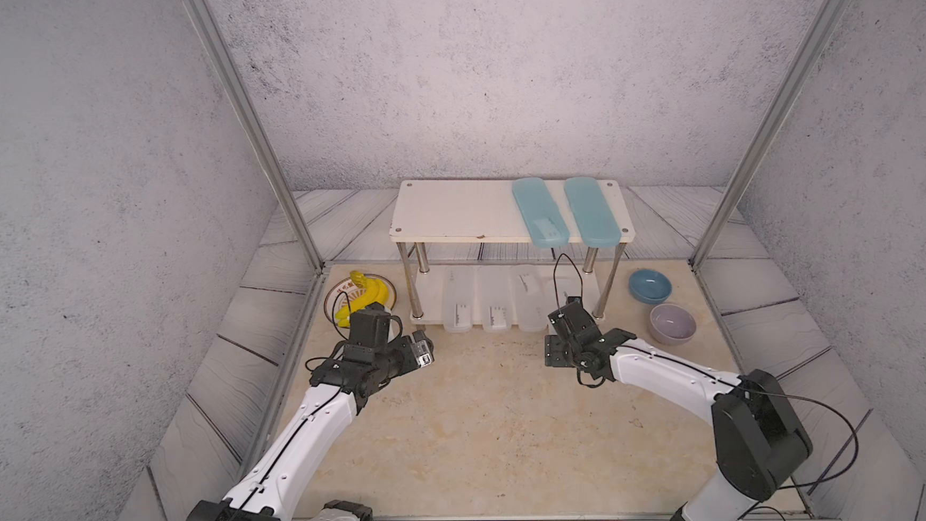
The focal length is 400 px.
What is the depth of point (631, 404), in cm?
93.9
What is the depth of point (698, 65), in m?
0.853
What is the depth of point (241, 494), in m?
0.422
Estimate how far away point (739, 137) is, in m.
0.973
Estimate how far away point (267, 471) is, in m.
0.444
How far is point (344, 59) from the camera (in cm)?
84.1
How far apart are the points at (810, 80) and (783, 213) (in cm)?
27.4
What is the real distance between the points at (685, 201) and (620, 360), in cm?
71.2
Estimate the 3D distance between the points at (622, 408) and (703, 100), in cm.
72.4
